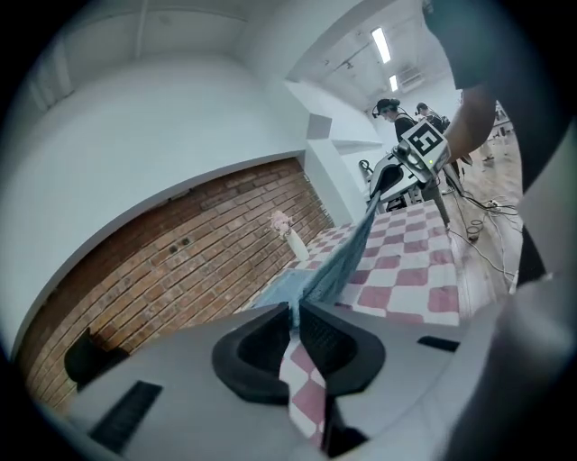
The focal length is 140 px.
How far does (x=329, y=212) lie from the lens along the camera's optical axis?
1.253 m

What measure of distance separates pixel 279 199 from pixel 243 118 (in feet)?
2.126

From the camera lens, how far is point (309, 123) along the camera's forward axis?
2.983 ft

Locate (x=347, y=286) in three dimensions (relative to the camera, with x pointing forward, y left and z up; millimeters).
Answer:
(404, -181, -174)

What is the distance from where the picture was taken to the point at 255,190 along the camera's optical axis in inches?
34.13

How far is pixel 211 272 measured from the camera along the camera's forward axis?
24.52 inches

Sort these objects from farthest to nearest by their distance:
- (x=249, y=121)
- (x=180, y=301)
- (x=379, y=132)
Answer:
1. (x=379, y=132)
2. (x=249, y=121)
3. (x=180, y=301)

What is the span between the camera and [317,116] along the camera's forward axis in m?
0.913

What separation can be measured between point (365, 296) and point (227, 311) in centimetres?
66.0

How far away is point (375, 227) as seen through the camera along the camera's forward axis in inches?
25.09

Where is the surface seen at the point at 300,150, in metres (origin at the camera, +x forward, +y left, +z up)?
(1.023, -0.076, 0.684)

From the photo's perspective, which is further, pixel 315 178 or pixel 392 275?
pixel 315 178

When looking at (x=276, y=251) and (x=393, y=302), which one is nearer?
(x=393, y=302)

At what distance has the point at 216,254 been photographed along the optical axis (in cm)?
65.7

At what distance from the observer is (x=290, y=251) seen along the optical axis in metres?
0.927

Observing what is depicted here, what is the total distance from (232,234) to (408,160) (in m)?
0.790

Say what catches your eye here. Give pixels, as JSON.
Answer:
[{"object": "towel", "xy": [338, 266]}]

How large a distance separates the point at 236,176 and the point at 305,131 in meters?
0.671
